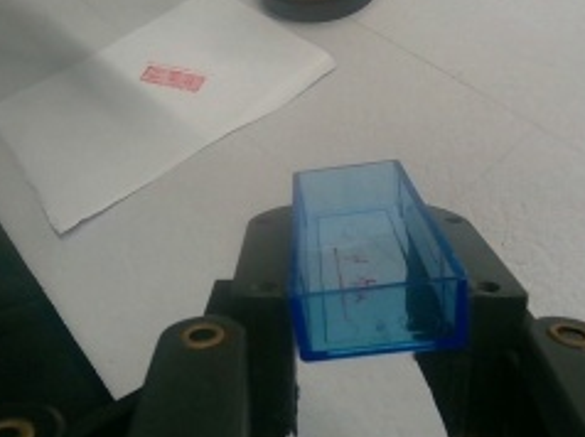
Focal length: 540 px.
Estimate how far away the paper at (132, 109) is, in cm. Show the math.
Actual span: about 14.9 cm
Edges: (24, 172), (277, 25)
Span in the image = sqrt((277 - 24)^2 + (172 - 25)^2) = 293 px
Depth = focal length * actual span / span in the image = 540 * 14.9 / 293 = 27.5 cm
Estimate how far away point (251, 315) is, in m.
0.078
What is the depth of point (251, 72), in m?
0.272
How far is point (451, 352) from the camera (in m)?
0.079
